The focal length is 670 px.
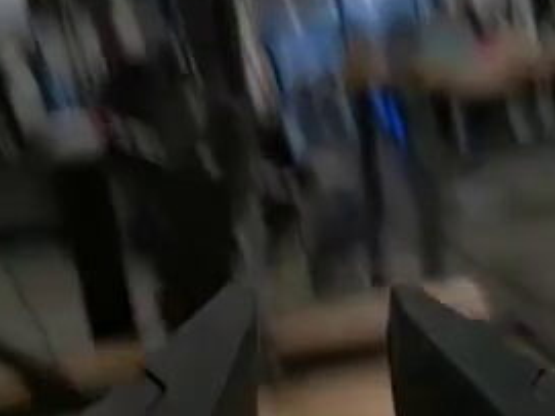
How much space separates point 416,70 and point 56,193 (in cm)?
183.8

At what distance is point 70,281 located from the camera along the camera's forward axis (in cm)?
102.1

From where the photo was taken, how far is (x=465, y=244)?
2606 mm

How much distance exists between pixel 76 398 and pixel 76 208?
366 mm

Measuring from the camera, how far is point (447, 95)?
8.431 ft

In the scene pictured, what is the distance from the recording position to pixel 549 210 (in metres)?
2.621

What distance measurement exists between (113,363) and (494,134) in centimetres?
209.3

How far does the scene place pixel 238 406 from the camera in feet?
0.289

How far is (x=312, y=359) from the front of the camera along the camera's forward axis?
781 millimetres

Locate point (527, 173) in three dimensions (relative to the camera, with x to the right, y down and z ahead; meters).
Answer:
(0.967, -0.136, 2.606)

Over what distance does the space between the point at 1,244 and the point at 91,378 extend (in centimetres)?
32.1

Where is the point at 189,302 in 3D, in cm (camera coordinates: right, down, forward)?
(-9.4, 9.9, 69.6)

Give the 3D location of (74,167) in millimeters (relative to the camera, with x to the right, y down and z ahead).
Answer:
(-308, -62, 986)

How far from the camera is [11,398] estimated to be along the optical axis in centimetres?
75.1

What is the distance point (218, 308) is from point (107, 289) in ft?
3.209

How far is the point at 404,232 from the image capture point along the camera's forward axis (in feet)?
8.504

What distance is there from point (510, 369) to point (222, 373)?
0.032 metres

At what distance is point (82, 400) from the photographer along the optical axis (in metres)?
0.710
